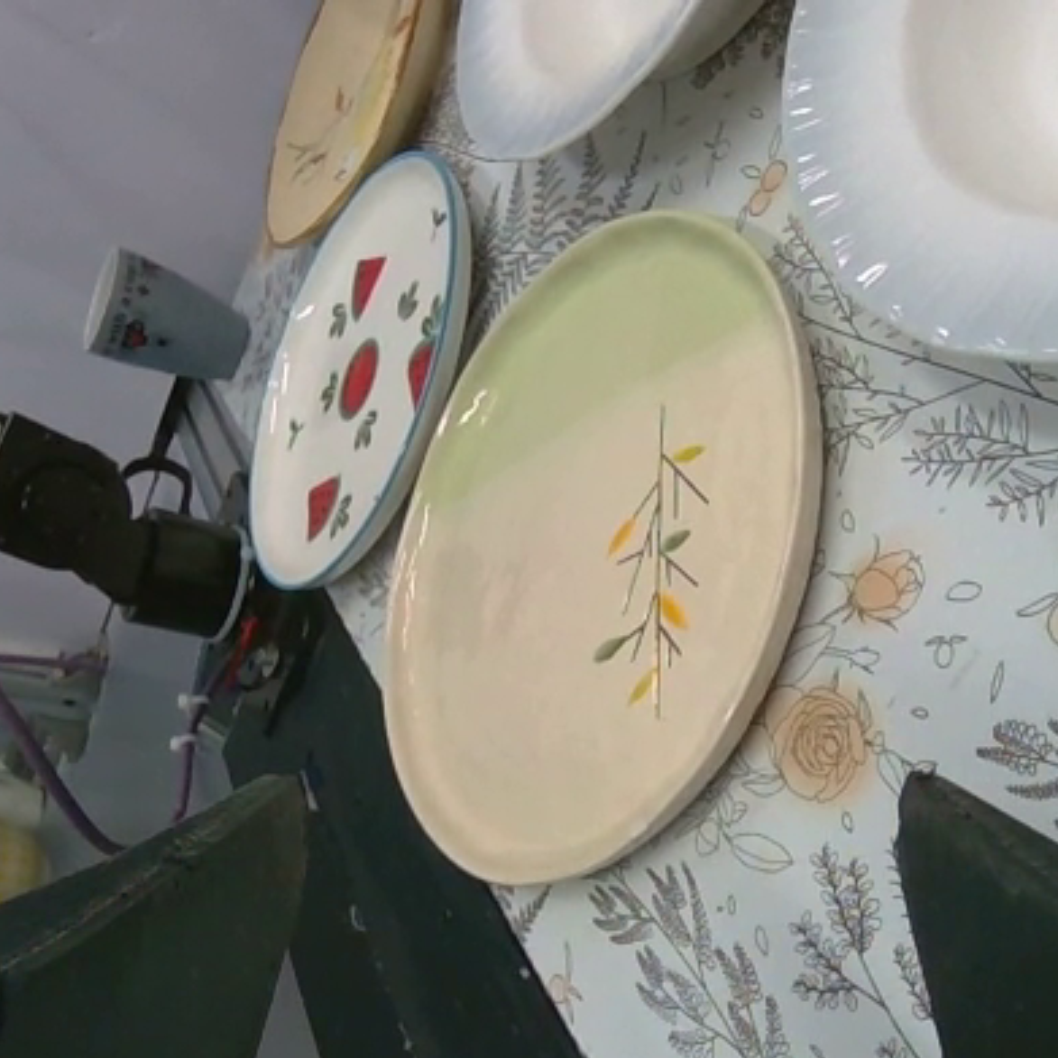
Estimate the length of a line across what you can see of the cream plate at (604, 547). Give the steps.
Real span ≈ 20.0 cm
Edge pixels: (495, 881), (714, 224)
Span in the image = √((714 − 495)² + (881 − 224)²) = 693 px
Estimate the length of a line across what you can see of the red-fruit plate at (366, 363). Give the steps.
Real span ≈ 20.2 cm
Edge pixels: (286, 585), (438, 156)
Span in the image = √((438 − 286)² + (585 − 156)²) = 455 px
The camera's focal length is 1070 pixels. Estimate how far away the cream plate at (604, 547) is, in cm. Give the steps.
Distance = focal length × real span / span in the image = 1070 × 20.0 / 693 = 30.9 cm
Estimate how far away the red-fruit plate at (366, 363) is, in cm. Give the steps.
Distance = focal length × real span / span in the image = 1070 × 20.2 / 455 = 47.5 cm
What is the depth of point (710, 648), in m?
0.273
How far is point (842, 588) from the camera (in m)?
0.252
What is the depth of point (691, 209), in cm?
33.1
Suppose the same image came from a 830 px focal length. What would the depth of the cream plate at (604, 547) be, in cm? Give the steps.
Distance = focal length × real span / span in the image = 830 × 20.0 / 693 = 24.0 cm
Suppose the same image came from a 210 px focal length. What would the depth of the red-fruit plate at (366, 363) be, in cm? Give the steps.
Distance = focal length × real span / span in the image = 210 × 20.2 / 455 = 9.3 cm
